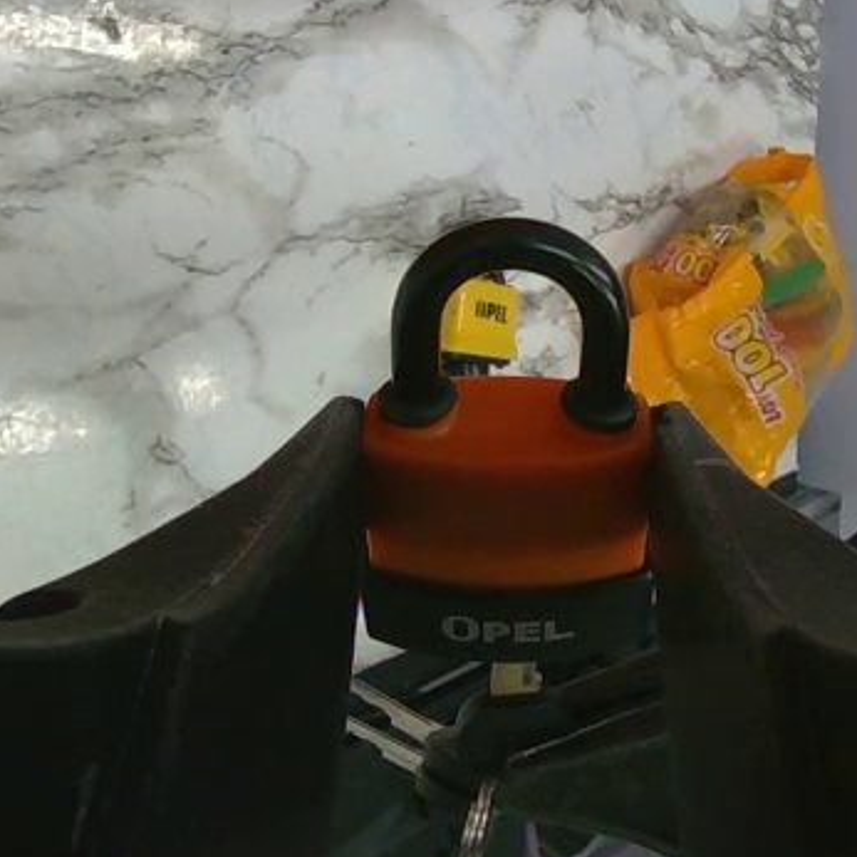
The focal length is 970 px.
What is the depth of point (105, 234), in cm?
33.1
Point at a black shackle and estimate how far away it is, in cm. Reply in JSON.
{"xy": [417, 397], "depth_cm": 13.3}
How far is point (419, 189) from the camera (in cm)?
43.0
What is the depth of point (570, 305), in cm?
51.4
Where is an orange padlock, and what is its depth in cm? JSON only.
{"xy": [506, 538], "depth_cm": 12.9}
